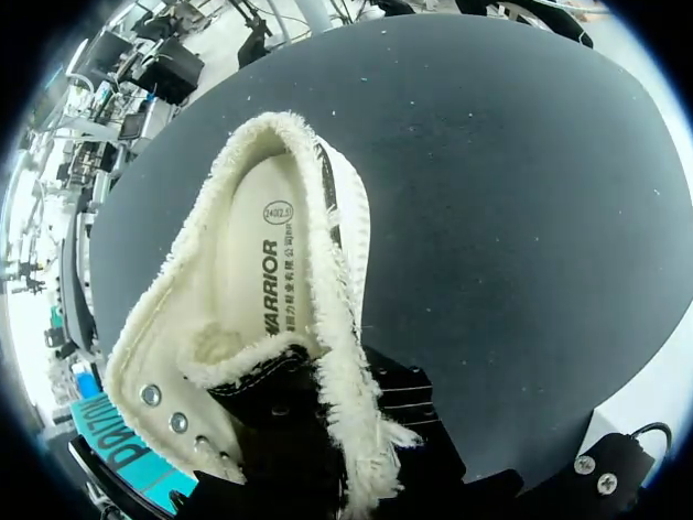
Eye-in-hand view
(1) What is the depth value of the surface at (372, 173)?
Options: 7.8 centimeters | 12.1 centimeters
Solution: 12.1 centimeters
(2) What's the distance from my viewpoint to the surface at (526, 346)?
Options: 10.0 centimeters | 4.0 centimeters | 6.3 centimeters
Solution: 10.0 centimeters
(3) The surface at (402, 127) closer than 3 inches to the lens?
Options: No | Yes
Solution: No
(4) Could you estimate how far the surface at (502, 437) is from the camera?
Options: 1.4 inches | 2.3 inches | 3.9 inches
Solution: 3.9 inches
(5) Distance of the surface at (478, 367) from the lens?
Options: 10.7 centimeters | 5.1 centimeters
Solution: 10.7 centimeters
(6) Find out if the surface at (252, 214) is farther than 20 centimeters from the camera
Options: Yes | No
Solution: No
